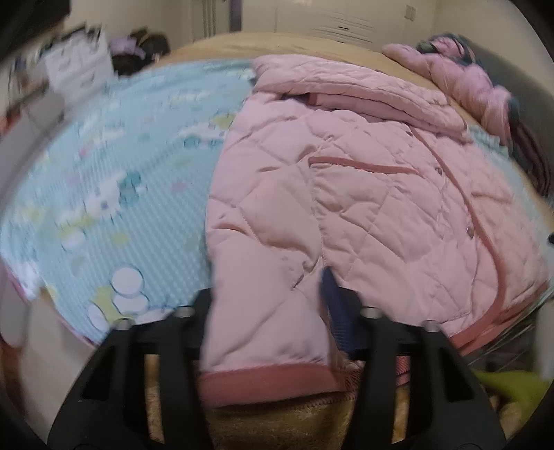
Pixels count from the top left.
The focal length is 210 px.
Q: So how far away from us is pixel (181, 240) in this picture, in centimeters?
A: 16.4 centimeters
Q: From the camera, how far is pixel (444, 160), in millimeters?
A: 248 millimeters
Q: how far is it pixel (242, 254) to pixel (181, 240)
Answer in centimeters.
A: 8.0 centimeters
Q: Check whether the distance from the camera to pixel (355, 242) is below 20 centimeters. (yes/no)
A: yes
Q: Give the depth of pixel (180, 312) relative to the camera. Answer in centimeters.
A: 7.7 centimeters
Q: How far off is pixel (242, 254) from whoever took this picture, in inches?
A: 4.4 inches
